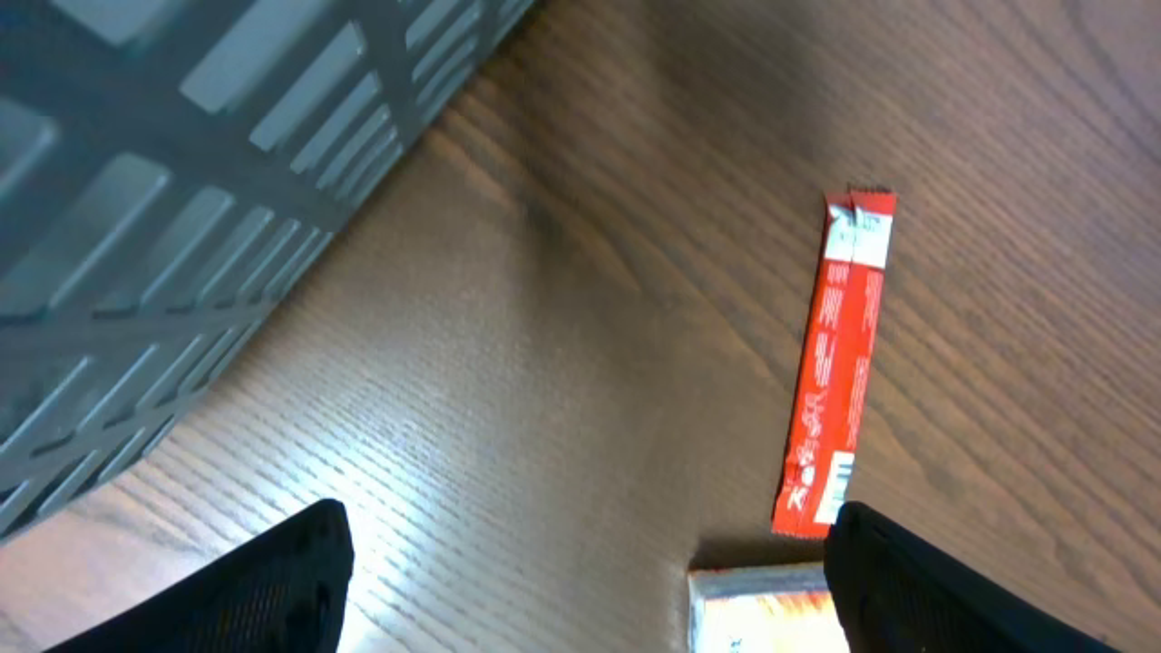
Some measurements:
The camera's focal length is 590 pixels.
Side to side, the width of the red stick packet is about 1 inch.
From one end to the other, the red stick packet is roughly 6 inches.
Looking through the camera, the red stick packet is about 10 inches away.
